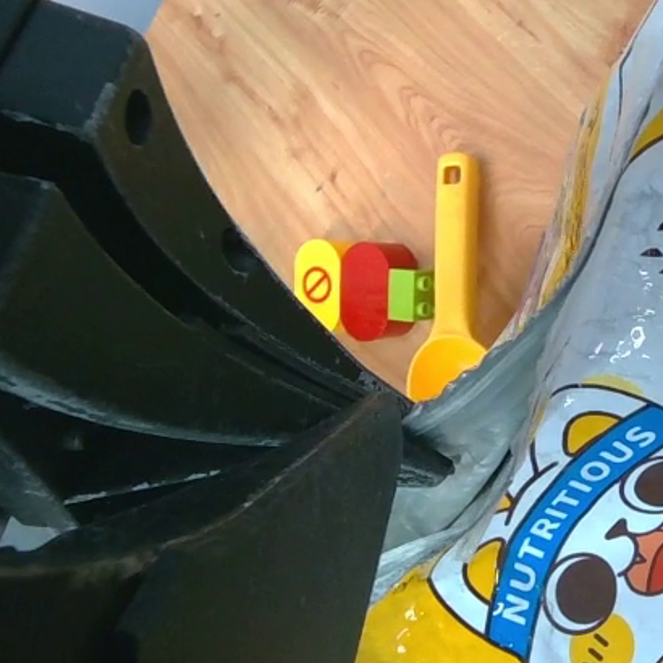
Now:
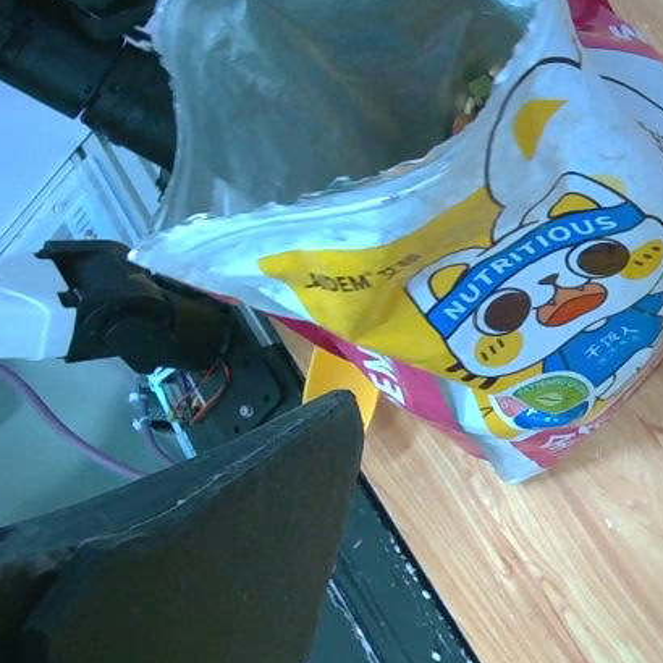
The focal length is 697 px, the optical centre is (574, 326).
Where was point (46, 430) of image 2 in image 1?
hidden
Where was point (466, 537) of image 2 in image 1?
hidden
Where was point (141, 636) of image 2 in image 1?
on the gripper
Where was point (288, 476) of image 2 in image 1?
on the gripper
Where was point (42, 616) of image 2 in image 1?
on the gripper
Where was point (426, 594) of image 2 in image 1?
out of view
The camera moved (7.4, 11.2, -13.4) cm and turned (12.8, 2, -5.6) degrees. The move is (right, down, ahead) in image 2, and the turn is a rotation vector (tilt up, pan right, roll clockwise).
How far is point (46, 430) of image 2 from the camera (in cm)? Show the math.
Match in image 1: hidden, so can't triangulate
Estimated depth ≈ 68.4 cm
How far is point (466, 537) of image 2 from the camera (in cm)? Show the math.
Match in image 1: hidden, so can't triangulate
Estimated depth ≈ 50.8 cm
